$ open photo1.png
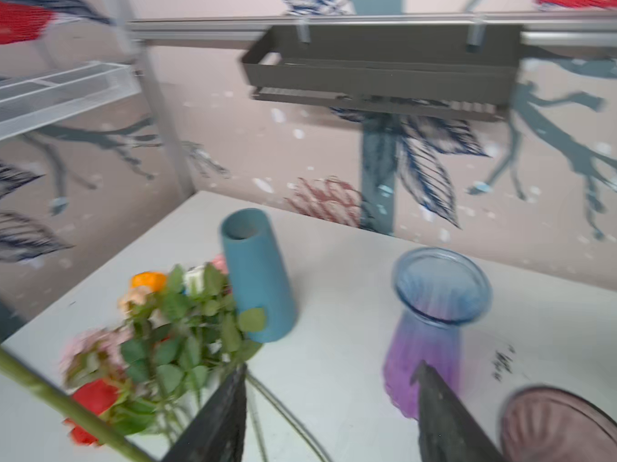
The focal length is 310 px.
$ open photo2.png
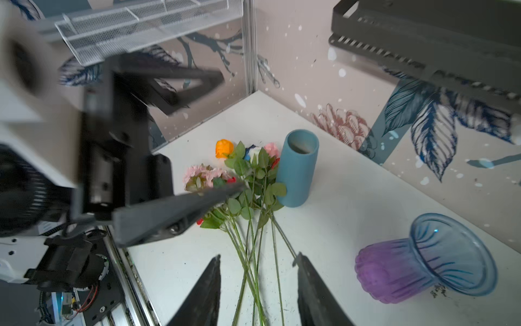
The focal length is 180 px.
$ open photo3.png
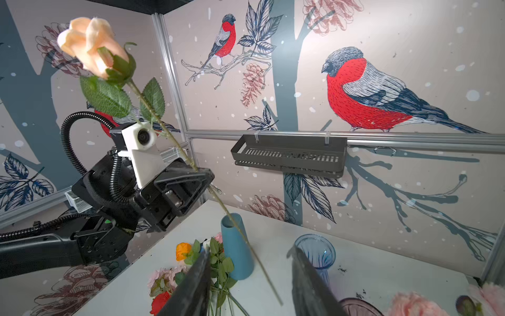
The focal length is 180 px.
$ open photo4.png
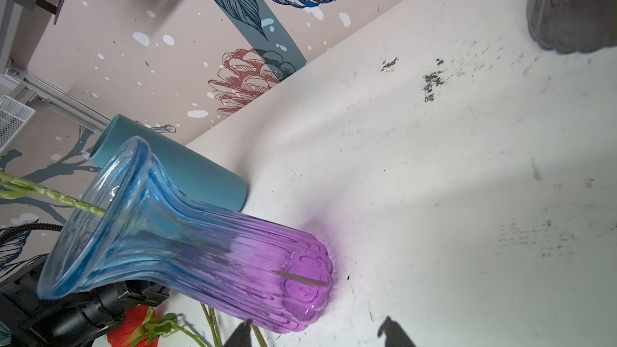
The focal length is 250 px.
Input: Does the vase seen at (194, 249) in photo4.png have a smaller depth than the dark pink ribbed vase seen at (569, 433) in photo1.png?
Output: Yes.
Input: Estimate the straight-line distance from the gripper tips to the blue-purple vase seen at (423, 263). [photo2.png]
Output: Roughly 11.3 inches.
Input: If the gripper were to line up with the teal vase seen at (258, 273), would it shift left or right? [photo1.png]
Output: Left.
